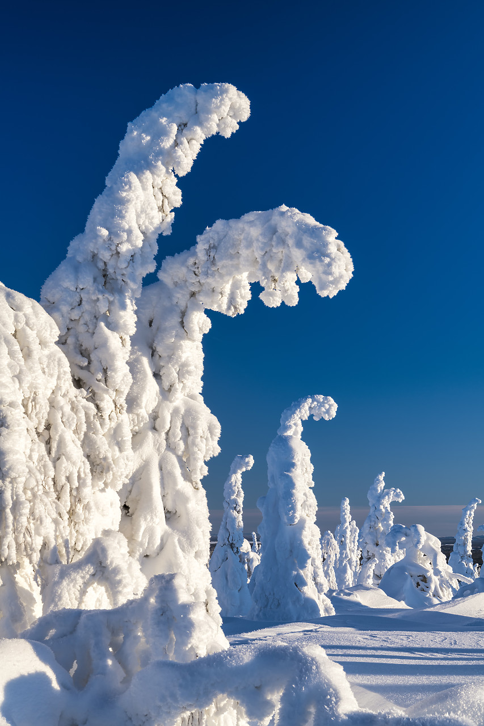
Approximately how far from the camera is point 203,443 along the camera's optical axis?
4508 mm

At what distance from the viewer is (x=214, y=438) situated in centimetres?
459

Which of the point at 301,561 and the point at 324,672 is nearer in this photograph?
the point at 324,672

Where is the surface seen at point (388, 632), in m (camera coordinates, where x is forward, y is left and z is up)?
(7.39, -2.15, -3.95)

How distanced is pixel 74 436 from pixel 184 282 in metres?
1.72

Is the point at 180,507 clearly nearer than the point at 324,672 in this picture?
No

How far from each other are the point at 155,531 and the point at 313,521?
32.4 ft

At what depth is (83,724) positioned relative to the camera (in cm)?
202

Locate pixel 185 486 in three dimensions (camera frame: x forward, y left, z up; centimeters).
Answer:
(446, 50, -110)

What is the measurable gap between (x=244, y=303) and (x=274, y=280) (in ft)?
2.10

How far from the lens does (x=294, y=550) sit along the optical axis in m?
12.9

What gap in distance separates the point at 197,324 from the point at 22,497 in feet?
7.07

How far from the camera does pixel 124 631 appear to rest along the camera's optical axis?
2.35m

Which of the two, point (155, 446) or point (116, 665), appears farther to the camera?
point (155, 446)

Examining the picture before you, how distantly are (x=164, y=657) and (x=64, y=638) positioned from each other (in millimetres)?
488

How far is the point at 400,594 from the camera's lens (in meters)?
17.4

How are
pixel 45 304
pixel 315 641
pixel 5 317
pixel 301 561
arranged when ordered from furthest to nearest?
pixel 301 561, pixel 315 641, pixel 45 304, pixel 5 317

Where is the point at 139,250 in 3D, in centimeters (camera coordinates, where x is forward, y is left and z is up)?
(400, 81, 89)

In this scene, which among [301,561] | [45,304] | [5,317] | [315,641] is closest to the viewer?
[5,317]

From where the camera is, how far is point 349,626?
788 centimetres

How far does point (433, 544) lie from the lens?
20391 millimetres

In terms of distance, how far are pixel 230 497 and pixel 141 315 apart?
63.2 feet

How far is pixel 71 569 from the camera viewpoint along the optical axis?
116 inches
